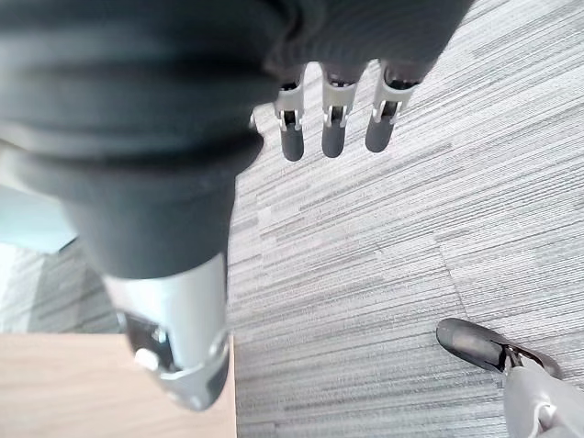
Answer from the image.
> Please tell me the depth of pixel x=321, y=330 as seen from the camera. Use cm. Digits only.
65.7
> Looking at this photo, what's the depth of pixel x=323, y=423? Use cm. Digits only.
58.5
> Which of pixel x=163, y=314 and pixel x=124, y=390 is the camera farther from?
pixel x=124, y=390
